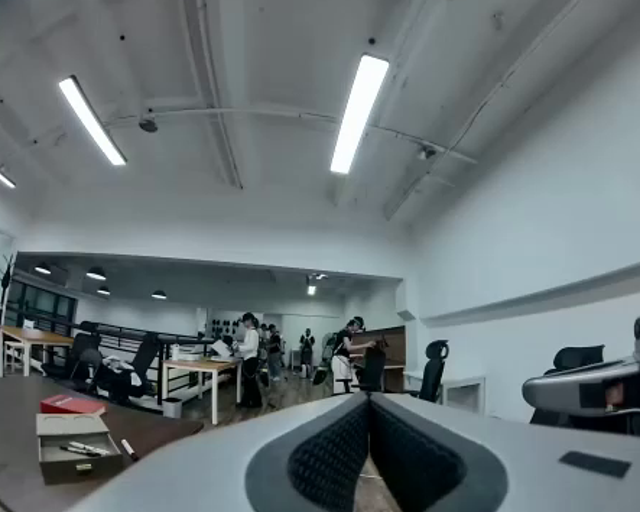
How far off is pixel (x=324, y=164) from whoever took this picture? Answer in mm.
Pixel (x=324, y=164) is at a depth of 2899 mm.

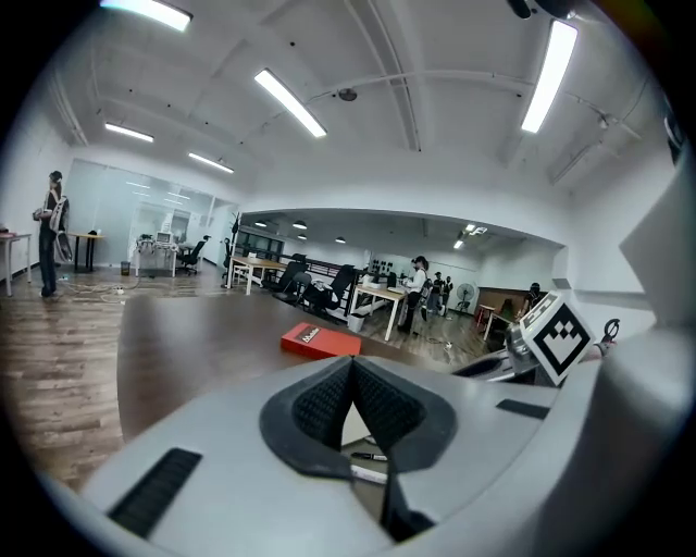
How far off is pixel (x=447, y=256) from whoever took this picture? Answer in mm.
Pixel (x=447, y=256) is at a depth of 4678 mm.

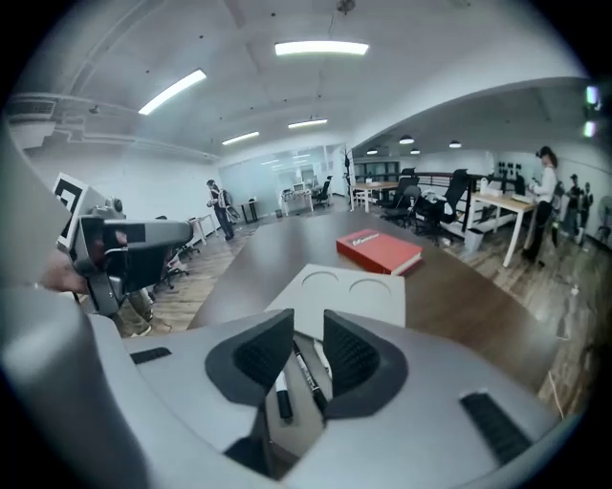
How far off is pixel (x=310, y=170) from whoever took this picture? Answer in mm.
Pixel (x=310, y=170) is at a depth of 5196 mm.

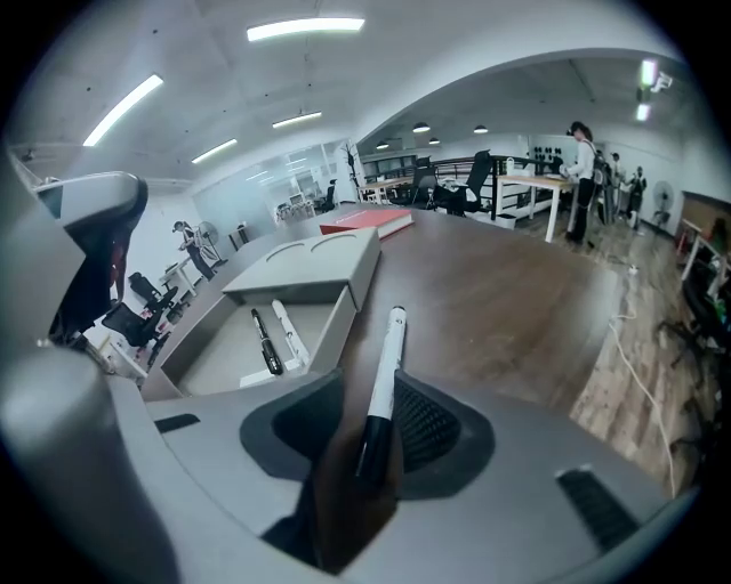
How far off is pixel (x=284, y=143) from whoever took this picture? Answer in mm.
Pixel (x=284, y=143) is at a depth of 3776 mm.

